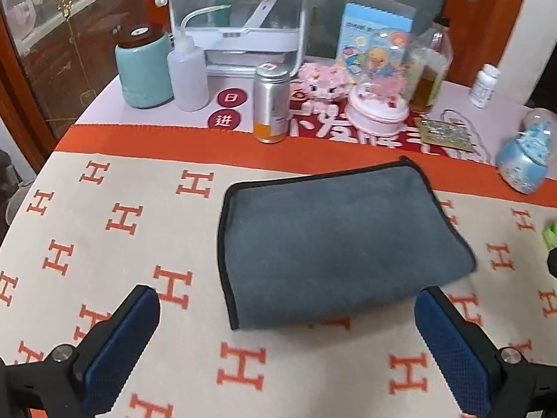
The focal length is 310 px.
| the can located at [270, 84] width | 51mm |
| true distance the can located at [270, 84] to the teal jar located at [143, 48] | 236mm |
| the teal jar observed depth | 419mm |
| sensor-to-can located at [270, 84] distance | 385mm |
